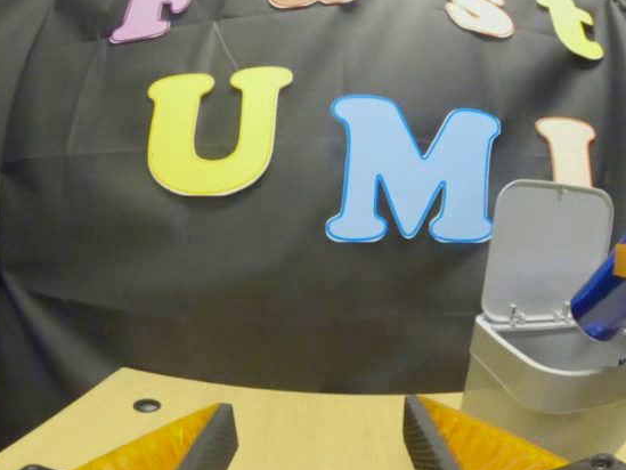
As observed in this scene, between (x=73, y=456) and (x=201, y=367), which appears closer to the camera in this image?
(x=73, y=456)

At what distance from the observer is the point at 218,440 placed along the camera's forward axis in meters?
0.114

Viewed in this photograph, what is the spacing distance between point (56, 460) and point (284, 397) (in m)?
0.530

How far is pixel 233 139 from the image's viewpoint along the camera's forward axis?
31.21 inches

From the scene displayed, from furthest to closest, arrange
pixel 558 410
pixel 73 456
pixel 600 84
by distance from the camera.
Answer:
pixel 600 84
pixel 73 456
pixel 558 410

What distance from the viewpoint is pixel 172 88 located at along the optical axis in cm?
78.9

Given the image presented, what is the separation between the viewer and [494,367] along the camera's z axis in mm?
386

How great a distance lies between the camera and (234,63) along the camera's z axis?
2.606ft

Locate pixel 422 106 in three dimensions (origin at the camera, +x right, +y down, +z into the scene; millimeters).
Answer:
(255, -340, 778)

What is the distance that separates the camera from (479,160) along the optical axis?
0.762 metres

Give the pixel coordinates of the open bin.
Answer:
[567, 372]

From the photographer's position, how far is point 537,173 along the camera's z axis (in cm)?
77.8

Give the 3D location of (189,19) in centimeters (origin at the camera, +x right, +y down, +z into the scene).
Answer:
(-33.9, -67.7, 80.7)

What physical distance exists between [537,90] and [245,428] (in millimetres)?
1162

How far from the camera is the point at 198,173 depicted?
0.785 m

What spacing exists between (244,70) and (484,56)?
616 millimetres

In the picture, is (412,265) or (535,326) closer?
(535,326)

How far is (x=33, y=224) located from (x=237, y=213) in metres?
0.605
